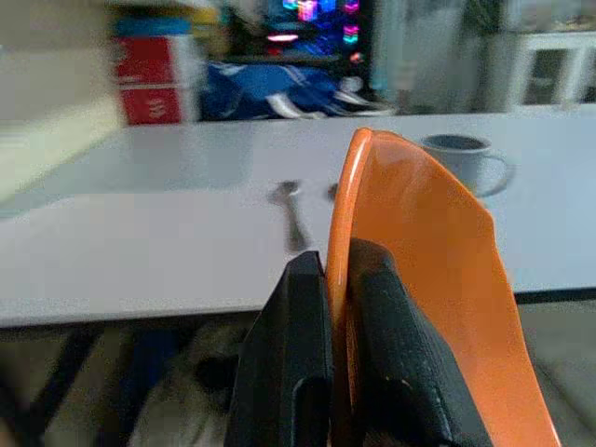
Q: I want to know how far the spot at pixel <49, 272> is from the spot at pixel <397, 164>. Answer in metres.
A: 0.365 m.
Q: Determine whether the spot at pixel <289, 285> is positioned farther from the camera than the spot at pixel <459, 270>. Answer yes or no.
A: No.
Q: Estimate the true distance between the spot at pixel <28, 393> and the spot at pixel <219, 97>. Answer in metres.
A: 0.765 m.
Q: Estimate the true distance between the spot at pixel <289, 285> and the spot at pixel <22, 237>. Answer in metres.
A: 0.468 m.
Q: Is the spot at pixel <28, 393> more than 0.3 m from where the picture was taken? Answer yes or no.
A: Yes.
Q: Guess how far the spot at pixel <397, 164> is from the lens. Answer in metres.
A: 0.134 m.
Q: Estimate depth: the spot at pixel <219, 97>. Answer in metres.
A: 0.998 m.
